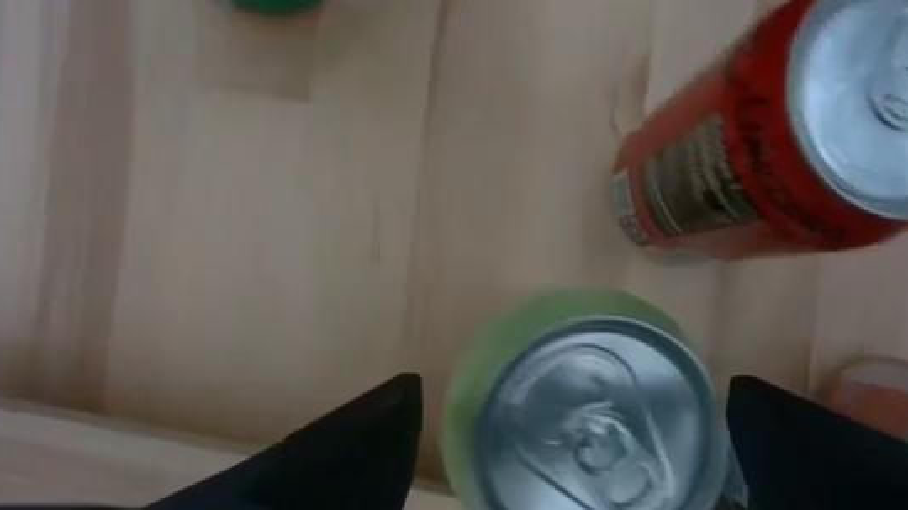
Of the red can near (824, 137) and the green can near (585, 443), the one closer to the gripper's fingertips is the green can.
